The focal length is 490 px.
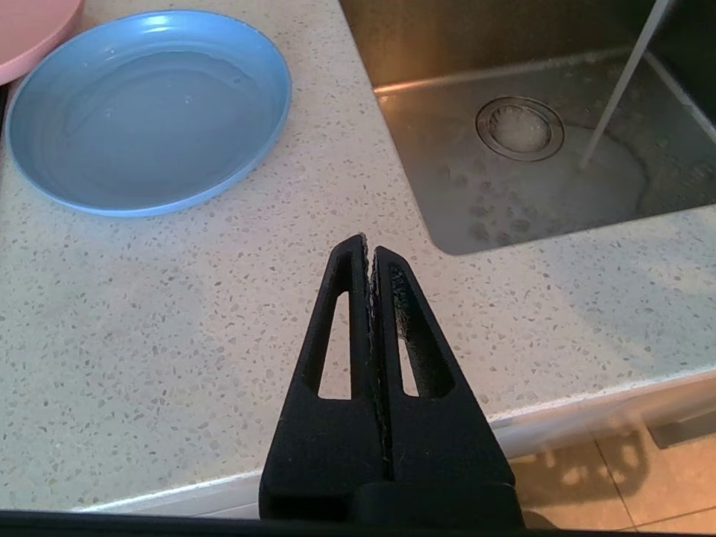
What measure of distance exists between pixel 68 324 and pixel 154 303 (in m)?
0.055

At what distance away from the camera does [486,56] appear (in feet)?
2.354

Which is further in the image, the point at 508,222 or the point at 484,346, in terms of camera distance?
the point at 508,222

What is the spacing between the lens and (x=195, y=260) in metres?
0.311

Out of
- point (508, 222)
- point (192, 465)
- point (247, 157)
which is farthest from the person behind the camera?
point (508, 222)

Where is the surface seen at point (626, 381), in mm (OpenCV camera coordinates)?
(149, 63, 283)

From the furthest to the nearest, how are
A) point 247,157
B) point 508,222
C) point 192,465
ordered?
point 508,222 → point 247,157 → point 192,465

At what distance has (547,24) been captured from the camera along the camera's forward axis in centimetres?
70.4

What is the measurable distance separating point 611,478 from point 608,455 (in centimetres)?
4.9

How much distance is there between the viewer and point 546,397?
0.276 m

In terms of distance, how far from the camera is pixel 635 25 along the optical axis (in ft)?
2.448

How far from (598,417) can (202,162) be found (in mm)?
317

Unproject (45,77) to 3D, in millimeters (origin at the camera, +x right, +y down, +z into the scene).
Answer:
(-245, -150, 361)

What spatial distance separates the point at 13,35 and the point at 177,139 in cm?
20.1

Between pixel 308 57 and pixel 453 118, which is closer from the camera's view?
pixel 308 57

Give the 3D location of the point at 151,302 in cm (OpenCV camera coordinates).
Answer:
(-13.1, 2.2, 29.7)

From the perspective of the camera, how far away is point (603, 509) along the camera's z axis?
3.471ft

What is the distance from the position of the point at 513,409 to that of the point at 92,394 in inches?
9.41

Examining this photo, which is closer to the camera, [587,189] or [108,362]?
[108,362]

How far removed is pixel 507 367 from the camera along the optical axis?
28.3 cm

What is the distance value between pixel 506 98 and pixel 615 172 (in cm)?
17.7

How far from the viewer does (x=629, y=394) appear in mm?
286

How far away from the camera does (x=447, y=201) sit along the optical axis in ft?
2.041
